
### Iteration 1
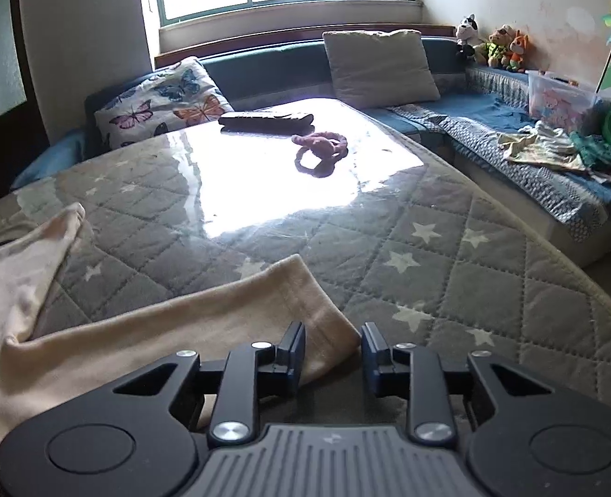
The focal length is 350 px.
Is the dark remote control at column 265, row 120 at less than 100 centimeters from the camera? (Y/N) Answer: Y
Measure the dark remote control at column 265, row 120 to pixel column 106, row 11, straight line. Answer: I get 177.2 centimeters.

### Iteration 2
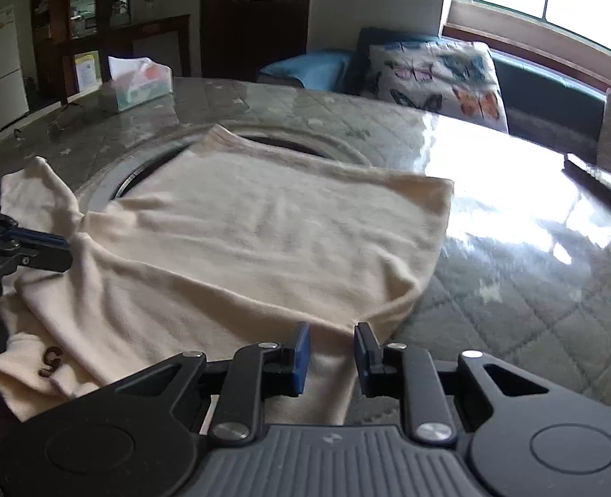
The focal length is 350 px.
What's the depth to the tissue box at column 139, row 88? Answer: That's 50.8 centimeters.
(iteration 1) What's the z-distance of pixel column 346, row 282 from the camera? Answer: The depth is 21.1 centimeters.
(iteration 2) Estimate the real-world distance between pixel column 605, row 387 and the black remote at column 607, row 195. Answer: roughly 34.0 centimeters

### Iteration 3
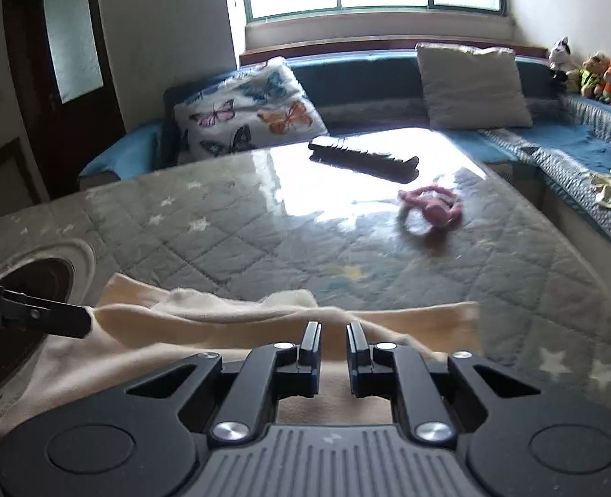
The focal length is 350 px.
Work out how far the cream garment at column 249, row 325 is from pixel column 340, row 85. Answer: Looks like 167.6 centimeters.
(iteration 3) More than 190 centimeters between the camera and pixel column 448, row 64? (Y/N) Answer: N
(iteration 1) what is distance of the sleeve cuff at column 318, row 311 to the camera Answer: 16.1 centimeters, roughly.
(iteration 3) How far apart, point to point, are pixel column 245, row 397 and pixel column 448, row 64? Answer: Somewhere around 185.3 centimeters.
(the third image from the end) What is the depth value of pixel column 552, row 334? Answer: It's about 15.2 centimeters away.
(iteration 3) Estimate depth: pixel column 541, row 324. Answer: Roughly 18.5 centimeters.
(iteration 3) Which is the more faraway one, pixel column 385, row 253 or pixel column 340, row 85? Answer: Pixel column 340, row 85, by depth.
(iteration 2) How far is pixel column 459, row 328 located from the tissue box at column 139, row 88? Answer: Best guess: 59.6 centimeters.
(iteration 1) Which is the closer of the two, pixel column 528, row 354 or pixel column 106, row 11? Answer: Pixel column 528, row 354, it seems.
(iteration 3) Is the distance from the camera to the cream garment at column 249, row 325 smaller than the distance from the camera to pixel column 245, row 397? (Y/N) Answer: N
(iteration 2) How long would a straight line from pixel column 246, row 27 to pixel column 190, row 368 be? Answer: That's roughly 260.8 centimeters.
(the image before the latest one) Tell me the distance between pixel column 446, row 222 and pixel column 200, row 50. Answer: Straight line: 253.0 centimeters.
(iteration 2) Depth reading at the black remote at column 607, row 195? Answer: Depth: 34.3 centimeters.
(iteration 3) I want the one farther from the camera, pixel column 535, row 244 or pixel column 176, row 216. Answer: It's pixel column 176, row 216.
